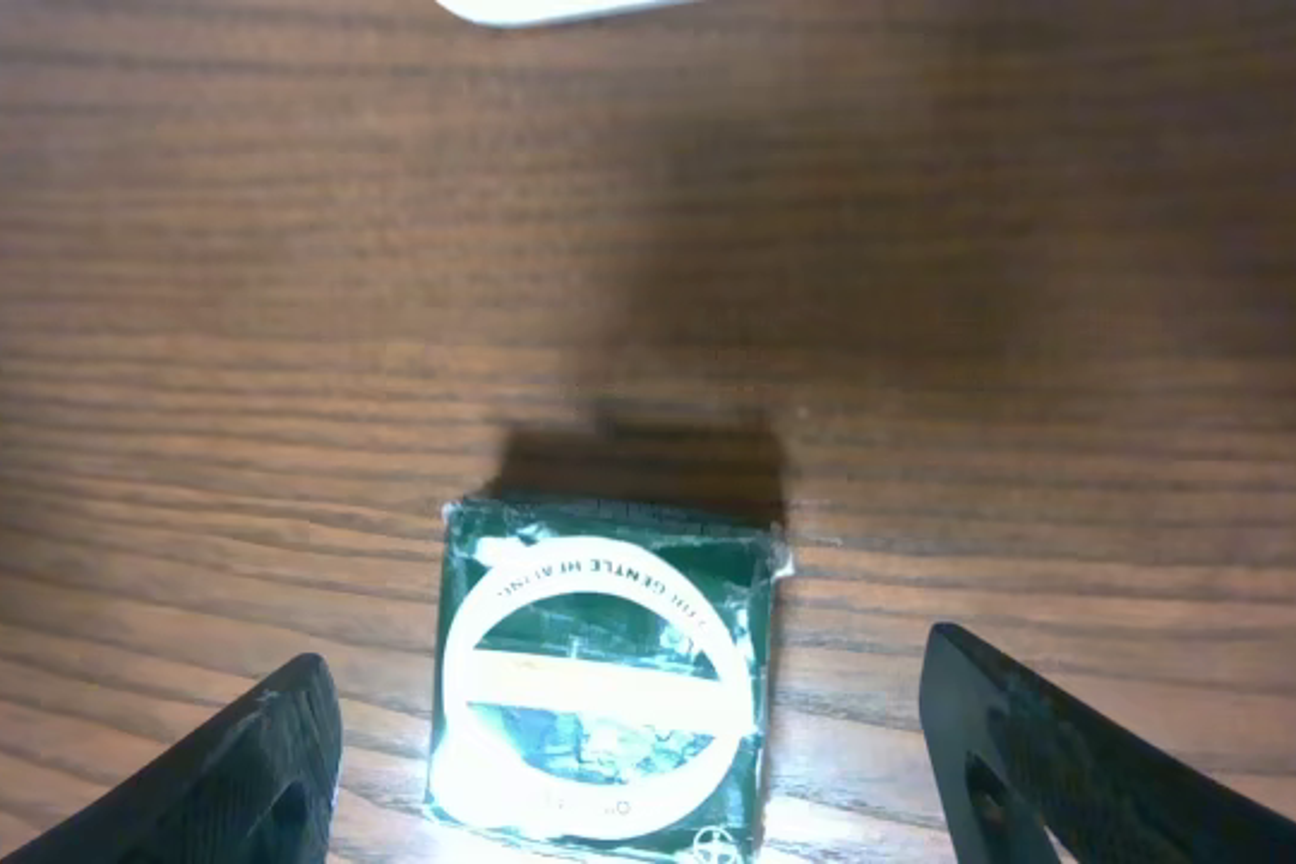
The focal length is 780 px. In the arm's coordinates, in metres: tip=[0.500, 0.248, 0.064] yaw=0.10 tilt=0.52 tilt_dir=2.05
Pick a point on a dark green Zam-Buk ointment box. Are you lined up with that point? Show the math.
Dark green Zam-Buk ointment box: pixel (603, 649)
Where the gripper would land: (651, 653)
Offset right in the image ≈ -0.008 m
Offset up in the image ≈ 0.001 m
Image right, in the arm's axes = (cos(yaw), sin(yaw)) = (cos(0.10), sin(0.10)) = (0.995, 0.100)
Image up, in the arm's axes = (-sin(yaw), cos(yaw)) = (-0.100, 0.995)
Move = offset right * image right + offset up * image up = -0.008 * (0.995, 0.100) + 0.001 * (-0.100, 0.995) = (-0.008, 0.000) m
New position = tip + move = (0.500, 0.248) + (-0.008, 0.000) = (0.492, 0.248) m
Length of the move = sqrt((-0.008)^2 + 0.000^2) = 0.008 m
Lined up (within 0.02 m)? 0.008 < 0.02, so yes
